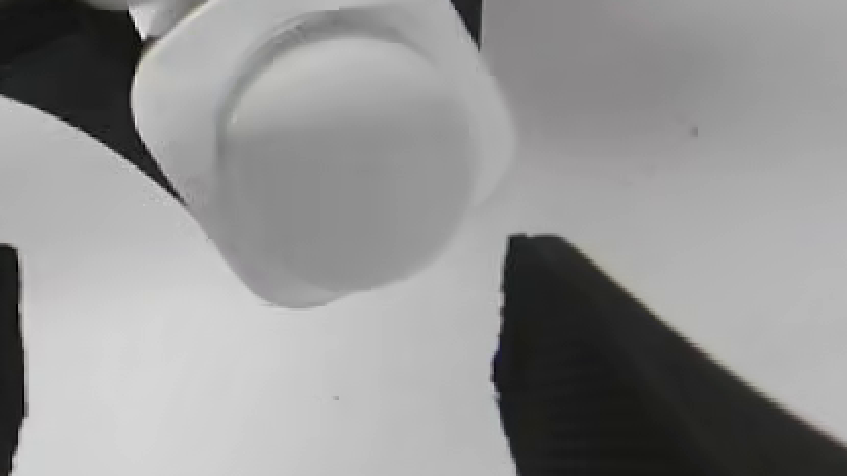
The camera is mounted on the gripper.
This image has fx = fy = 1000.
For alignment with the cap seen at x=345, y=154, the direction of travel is right.
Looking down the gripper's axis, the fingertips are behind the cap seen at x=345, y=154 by 3.6 centimeters.
